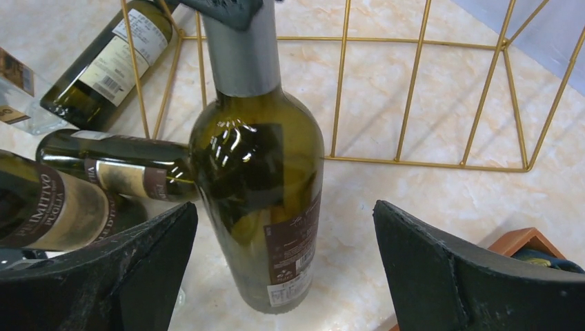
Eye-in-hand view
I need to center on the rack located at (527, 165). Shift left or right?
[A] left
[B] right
B
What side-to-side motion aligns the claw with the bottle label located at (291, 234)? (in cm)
0.3 centimeters right
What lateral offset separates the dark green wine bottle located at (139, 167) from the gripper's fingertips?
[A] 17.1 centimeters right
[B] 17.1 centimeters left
B
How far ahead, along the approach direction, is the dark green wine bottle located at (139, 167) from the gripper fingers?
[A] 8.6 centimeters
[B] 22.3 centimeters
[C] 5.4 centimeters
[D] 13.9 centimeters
D
